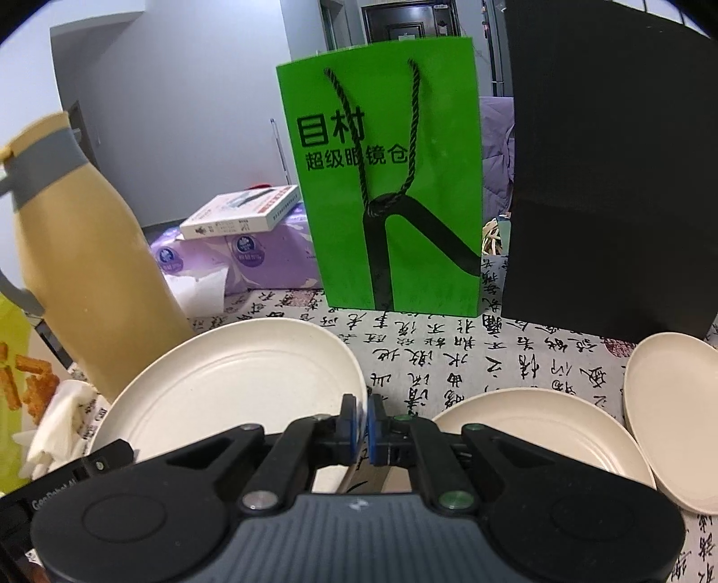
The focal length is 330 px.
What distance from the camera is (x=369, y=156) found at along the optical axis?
26.4cm

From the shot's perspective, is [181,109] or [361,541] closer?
[361,541]

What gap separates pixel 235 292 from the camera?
1.444 ft

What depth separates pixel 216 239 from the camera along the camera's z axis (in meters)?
0.386

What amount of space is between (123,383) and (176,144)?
3.150 m

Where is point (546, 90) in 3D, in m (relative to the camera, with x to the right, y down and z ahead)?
(0.144, -0.180, 0.180)

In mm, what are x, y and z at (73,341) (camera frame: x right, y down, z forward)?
(-264, 16, 222)

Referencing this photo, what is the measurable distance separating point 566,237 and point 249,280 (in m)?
0.381

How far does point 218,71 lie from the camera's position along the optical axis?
1.929m

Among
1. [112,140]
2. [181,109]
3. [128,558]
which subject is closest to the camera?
[128,558]

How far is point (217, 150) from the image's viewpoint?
7.983ft

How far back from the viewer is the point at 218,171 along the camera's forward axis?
8.441 feet

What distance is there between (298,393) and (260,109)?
2.699 meters

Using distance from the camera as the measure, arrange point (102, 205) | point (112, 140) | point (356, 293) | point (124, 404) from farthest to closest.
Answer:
point (112, 140), point (356, 293), point (102, 205), point (124, 404)

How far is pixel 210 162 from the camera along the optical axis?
252.1cm

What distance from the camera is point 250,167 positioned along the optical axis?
8.191ft

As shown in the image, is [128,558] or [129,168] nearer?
[128,558]

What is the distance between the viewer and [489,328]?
32.3cm

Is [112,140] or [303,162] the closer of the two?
[303,162]

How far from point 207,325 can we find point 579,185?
434 millimetres

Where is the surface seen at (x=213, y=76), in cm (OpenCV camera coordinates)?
(-118.9, -201.1, 195.5)

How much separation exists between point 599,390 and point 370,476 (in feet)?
0.716

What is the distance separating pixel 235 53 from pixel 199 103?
0.572m
